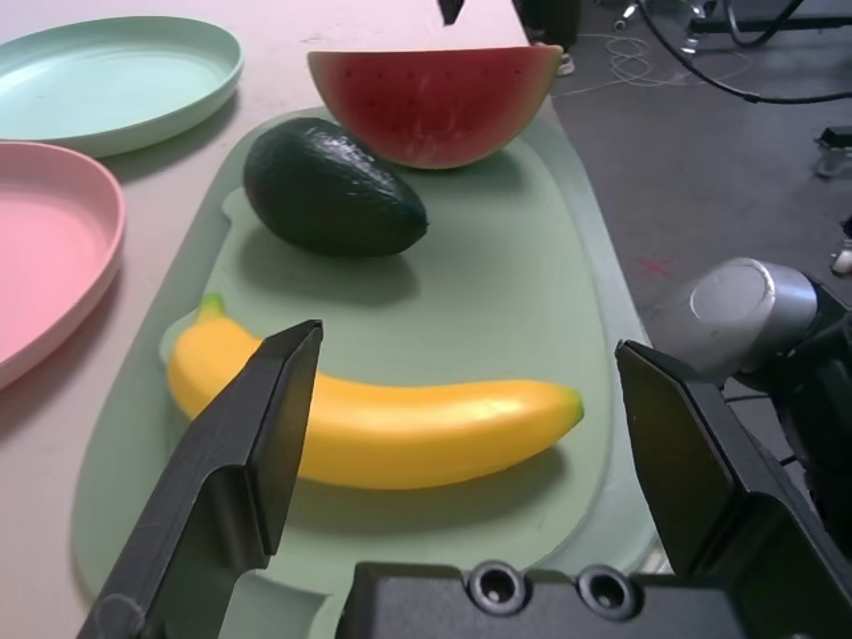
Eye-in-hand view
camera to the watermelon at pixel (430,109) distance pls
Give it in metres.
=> About 0.253 m.
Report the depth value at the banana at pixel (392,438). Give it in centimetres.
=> 15.6 cm or so.
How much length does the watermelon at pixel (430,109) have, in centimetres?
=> close to 10.8 cm
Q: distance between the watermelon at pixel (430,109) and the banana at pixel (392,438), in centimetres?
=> roughly 16.8 cm
